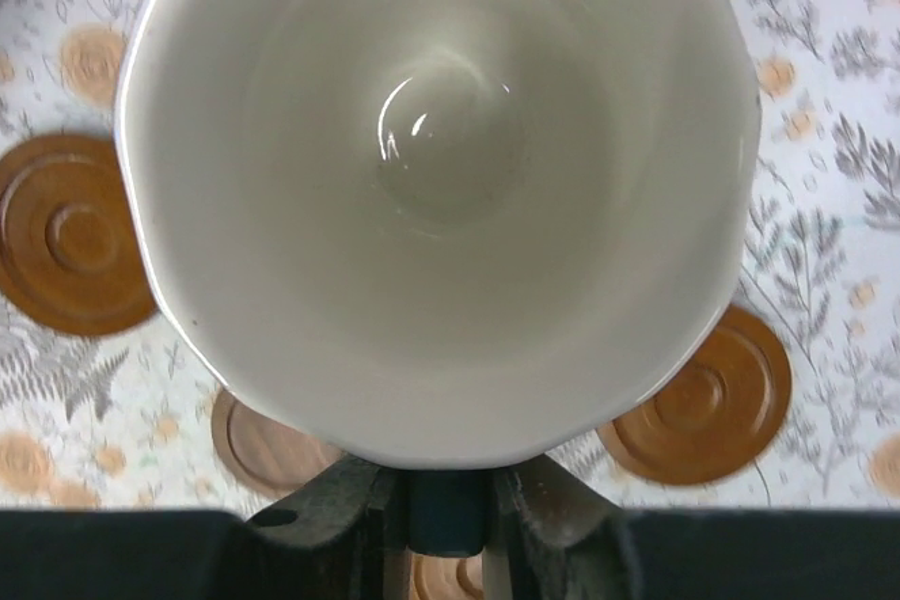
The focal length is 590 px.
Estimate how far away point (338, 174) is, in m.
0.107
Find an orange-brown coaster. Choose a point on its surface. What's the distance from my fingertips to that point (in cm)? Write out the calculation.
Where the fingertips would meet: pixel (447, 404), depth ≈ 14.9 cm
Orange-brown coaster: pixel (54, 227), depth ≈ 31.4 cm
Ahead = object depth - fingertip depth = 31.4 - 14.9 = 16.5 cm
Right of the fingertips ≈ -21.3 cm
Down from the fingertips ≈ -7.5 cm
Straight-line distance = √(ahead² + right² + down²) = √(16.5² + (-21.3)² + (-7.5)²) = 28.0 cm
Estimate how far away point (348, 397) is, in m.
0.093
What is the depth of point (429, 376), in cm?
9.6
